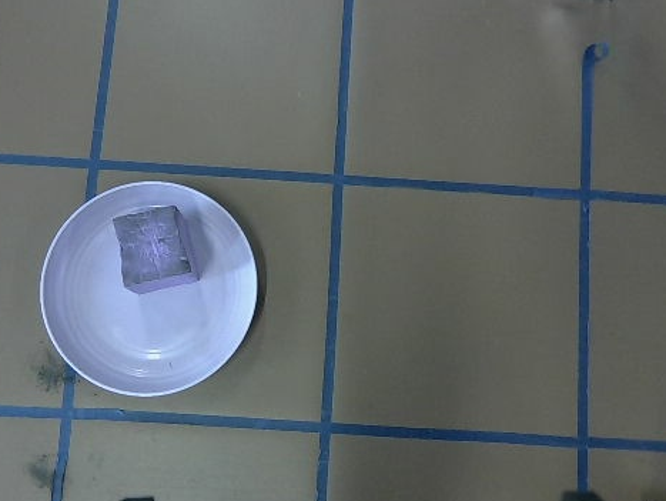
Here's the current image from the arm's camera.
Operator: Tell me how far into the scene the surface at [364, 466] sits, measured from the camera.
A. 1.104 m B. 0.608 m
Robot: B
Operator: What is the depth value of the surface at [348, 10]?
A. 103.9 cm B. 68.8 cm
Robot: B
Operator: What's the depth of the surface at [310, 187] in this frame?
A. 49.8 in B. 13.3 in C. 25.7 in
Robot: C
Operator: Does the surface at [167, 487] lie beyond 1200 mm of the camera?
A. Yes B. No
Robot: B
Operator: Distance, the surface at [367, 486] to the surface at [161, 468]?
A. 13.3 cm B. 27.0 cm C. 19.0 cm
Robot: C
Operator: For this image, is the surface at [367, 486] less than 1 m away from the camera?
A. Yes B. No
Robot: A
